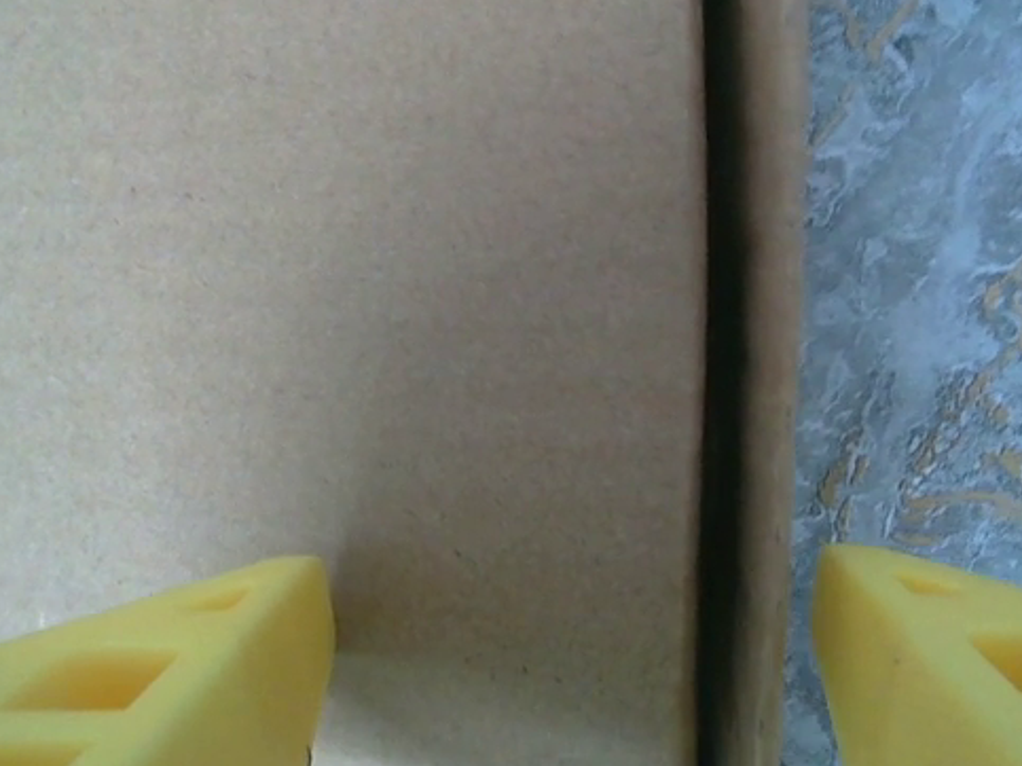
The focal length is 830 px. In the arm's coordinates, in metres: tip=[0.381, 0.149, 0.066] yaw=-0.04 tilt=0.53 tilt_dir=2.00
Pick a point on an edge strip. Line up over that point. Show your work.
Edge strip: at (783, 191)
Where the gripper would land: (570, 588)
Gap right in the image ≈ 0.024 m
Gap up in the image ≈ 0.044 m
Image right, in the arm's axes = (cos(yaw), sin(yaw)) = (cos(-0.04), sin(-0.04)) = (0.999, -0.040)
Image up, in the arm's axes = (-sin(yaw), cos(yaw)) = (0.040, 0.999)
Move = gap right × image right + gap up × image up = 0.024 × (0.999, -0.040) + 0.044 × (0.040, 0.999) = (0.026, 0.043) m
Goal = tip + move = (0.381, 0.149) + (0.026, 0.043) = (0.407, 0.192) m
Distance to move = √(0.026² + 0.043²) = 0.050 m
Already lined up (within 0.02 m)? 0.050 ≥ 0.02, so no
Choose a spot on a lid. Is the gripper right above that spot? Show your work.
Lid: at (305, 191)
Where the gripper would land: (570, 588)
Gap right in the image ≈ -0.030 m
Gap up in the image ≈ 0.046 m
Image right, in the arm's axes = (cos(yaw), sin(yaw)) = (cos(-0.04), sin(-0.04)) = (0.999, -0.040)
Image up, in the arm's axes = (-sin(yaw), cos(yaw)) = (0.040, 0.999)
Move = gap right × image right + gap up × image up = -0.030 × (0.999, -0.040) + 0.046 × (0.040, 0.999) = (-0.028, 0.047) m
Goal = tip + move = (0.381, 0.149) + (-0.028, 0.047) = (0.353, 0.196) m
Distance to move = √((-0.028)² + 0.047²) = 0.055 m
Lined up (within 0.02 m)? 0.055 ≥ 0.02, so no
